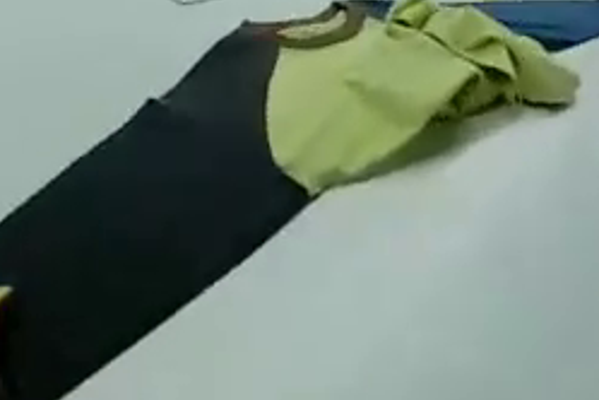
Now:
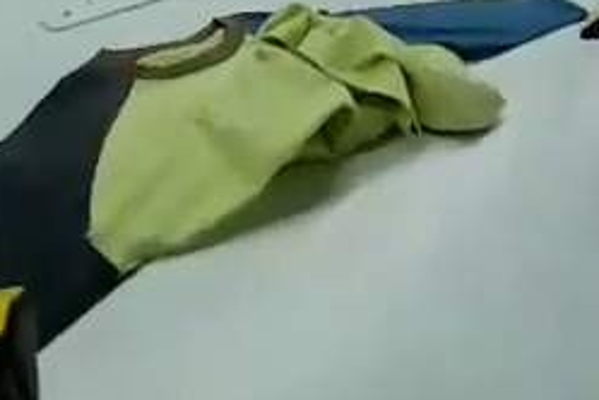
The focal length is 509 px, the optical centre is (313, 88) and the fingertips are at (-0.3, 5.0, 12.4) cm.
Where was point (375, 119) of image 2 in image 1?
[488, 88]
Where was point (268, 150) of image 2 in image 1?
[419, 104]
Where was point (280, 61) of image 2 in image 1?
[411, 38]
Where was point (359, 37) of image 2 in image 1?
[471, 23]
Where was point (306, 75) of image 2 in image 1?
[436, 50]
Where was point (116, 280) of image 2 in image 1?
[304, 202]
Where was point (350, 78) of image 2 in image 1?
[468, 55]
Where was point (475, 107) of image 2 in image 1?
[561, 85]
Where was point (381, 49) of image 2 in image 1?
[491, 33]
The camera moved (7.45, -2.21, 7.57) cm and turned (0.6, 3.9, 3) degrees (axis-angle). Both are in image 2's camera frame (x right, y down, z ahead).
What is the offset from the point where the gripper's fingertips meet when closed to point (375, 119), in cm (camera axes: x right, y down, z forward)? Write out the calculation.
Same point in image 1: (488, 88)
Lens distortion: too large to triangulate
Depth ≈ 33.2 cm
Right of the camera = (x − centre x) × depth ÷ focal length = (375 − 313) × 33.2 ÷ 509 = 4.0 cm
Down from the camera = (y − centre y) × depth ÷ focal length = (119 − 88) × 33.2 ÷ 509 = 2.0 cm
Offset = (right, down, depth) − fingertips = (4.0, 2.0, 33.2) − (-0.3, 5.0, 12.4) = (4.3, -3.0, 20.8) cm
Is that point where the fingertips would close? no
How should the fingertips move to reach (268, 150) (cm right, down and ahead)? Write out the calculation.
Same point in image 1: (419, 104)
Lens distortion: small
Without the rotation = (419, 104) rotated by (-0.6, -3.9, -3) degrees = (384, 105)
Shift in x = 384 − 268 = 116 px
Pixels from centre = 384 − 313 = 71 px
Depth = (focal length × move right − pixels from centre × move ahead) ÷ shift = (509 × 7.45 − 71 × 7.57) ÷ 116 = (3792.05 − 537.47) ÷ 116 = 3254.58 ÷ 116 = 28.1 cm
Right of the camera = (x − centre x) × depth ÷ focal length = (268 − 313) × 28.1 ÷ 509 = -2.5 cm
Down from the camera = (y − centre y) × depth ÷ focal length = (150 − 88) × 28.1 ÷ 509 = 3.4 cm
Offset = (right, down, depth) − fingertips = (-2.5, 3.4, 28.1) − (-0.3, 5.0, 12.4) = (-2.2, -1.6, 15.7) cm
Is that point where the fingertips would close? no
